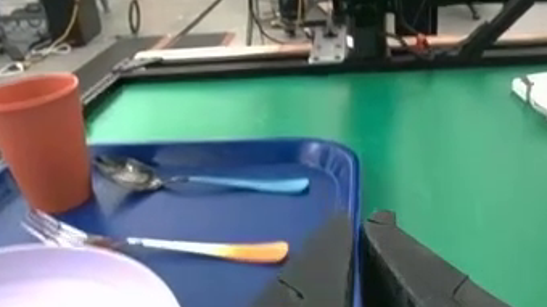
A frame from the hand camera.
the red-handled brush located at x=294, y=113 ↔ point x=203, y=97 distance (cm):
Can't see any red-handled brush.
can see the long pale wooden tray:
No.
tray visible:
Yes.
